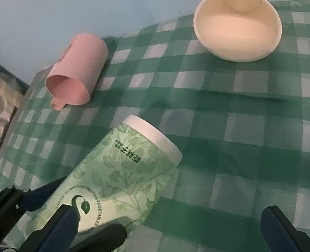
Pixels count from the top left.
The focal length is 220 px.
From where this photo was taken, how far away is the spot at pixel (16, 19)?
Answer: 377 mm
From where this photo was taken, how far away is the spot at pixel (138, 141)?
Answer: 155 mm
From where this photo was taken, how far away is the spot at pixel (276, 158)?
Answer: 158 mm
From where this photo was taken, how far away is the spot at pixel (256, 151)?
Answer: 169 mm
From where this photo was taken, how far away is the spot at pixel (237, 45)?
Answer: 226 mm
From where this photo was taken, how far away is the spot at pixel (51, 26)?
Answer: 391 mm
